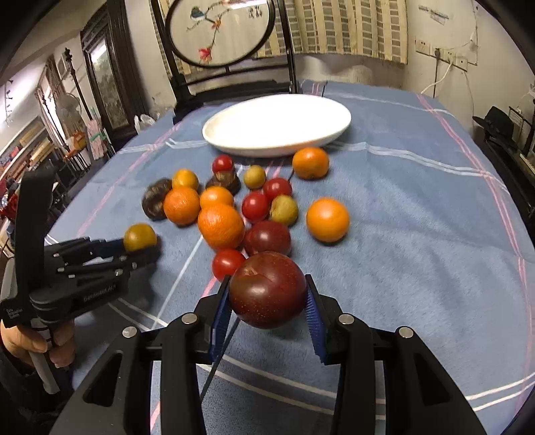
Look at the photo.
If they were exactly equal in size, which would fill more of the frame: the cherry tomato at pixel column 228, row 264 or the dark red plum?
the dark red plum

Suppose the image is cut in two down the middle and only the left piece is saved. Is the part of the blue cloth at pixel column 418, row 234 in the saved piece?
no

